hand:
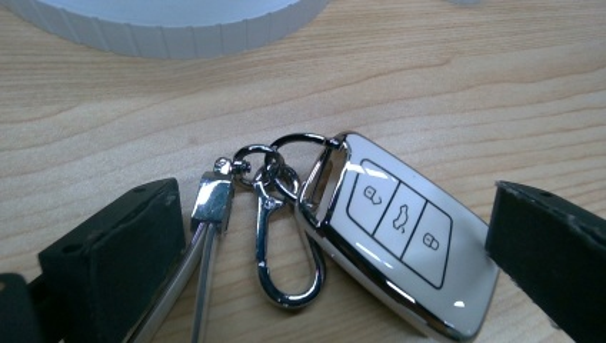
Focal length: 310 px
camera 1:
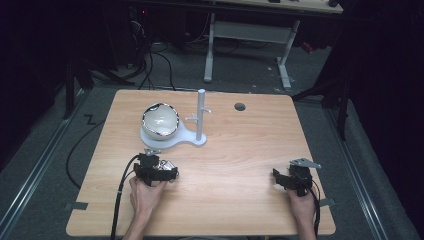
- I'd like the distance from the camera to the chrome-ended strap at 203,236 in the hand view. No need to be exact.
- 8 cm
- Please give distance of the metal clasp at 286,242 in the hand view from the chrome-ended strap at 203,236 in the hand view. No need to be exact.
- 3 cm
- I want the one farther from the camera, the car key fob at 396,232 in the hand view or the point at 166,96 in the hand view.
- The point at 166,96 in the hand view
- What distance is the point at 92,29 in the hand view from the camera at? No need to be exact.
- 11 cm
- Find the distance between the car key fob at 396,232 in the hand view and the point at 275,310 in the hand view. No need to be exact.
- 4 cm
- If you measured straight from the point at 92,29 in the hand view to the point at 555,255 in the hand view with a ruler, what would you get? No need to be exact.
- 15 cm
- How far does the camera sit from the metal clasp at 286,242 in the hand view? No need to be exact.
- 10 cm
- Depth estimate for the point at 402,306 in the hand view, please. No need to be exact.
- 9 cm
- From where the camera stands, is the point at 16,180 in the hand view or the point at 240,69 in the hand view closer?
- The point at 16,180 in the hand view
